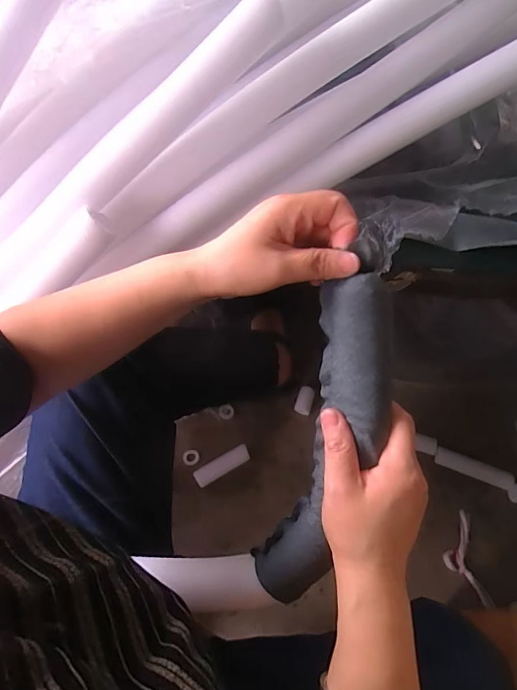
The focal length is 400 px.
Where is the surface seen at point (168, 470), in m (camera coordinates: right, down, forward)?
(-0.129, 0.177, 0.567)

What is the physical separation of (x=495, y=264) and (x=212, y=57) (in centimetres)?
39.0

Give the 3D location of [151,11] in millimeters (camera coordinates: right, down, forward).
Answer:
(-118, -365, 435)

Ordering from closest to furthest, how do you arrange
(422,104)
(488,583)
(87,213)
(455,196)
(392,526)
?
(392,526) < (87,213) < (422,104) < (455,196) < (488,583)

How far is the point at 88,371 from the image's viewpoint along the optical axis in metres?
0.358

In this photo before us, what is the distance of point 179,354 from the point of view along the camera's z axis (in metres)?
0.579

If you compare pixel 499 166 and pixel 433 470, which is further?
pixel 433 470

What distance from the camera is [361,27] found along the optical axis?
16.50 inches

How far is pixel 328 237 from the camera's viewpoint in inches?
12.02

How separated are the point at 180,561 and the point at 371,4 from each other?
590 millimetres

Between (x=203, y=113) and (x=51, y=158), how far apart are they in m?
0.168

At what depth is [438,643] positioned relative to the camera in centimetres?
47.2

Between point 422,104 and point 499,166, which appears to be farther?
point 499,166

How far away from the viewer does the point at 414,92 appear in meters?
0.455

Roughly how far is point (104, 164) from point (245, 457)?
0.809 metres

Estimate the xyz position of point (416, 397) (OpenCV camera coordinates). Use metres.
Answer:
(0.413, 0.137, 1.078)

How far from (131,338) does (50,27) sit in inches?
14.84

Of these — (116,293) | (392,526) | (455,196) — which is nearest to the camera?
(392,526)

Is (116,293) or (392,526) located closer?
(392,526)

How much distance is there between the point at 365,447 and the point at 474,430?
942 mm

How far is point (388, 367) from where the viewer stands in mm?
285

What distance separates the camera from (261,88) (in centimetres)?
43.4

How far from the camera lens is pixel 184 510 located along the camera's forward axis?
1.005 m
